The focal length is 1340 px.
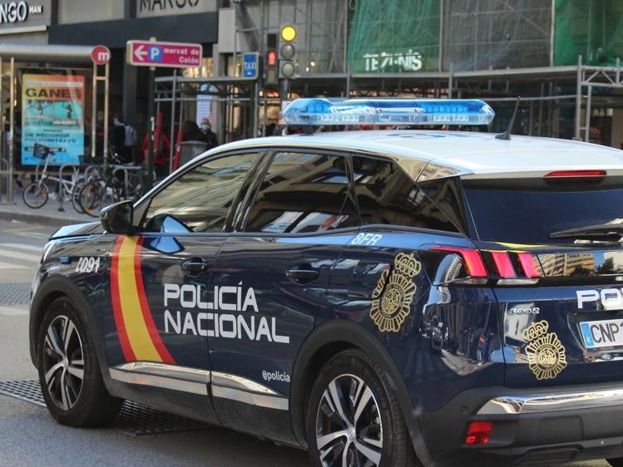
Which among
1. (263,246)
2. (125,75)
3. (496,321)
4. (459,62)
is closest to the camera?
(496,321)

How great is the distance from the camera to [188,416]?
687cm

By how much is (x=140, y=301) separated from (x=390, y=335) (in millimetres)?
1961

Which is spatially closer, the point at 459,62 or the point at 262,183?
the point at 262,183

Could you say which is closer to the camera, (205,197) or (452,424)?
(452,424)

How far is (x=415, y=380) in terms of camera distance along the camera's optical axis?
5396mm

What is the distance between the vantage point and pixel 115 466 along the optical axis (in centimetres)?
683

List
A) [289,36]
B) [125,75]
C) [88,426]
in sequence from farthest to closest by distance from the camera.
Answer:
[125,75]
[289,36]
[88,426]

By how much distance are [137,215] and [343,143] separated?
156 cm

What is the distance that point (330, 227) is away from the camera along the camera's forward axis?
6.06 m

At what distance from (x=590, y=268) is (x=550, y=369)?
18.4 inches

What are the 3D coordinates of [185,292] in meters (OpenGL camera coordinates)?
(-0.62, -0.30, -6.70)

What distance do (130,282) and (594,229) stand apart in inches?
104

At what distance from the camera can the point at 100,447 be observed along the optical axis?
7.26 metres

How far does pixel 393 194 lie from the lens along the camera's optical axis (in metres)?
5.89

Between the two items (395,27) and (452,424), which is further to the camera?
(395,27)

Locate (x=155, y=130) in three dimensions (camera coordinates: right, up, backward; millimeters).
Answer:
(-4042, 2661, -34942)

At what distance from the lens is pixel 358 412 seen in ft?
18.7

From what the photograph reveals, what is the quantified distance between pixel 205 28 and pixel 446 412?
3182 centimetres

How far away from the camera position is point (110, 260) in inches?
288

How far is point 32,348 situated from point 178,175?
5.28 feet

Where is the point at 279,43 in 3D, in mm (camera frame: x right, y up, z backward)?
(-539, 3171, -22384)

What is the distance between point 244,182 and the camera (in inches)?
263
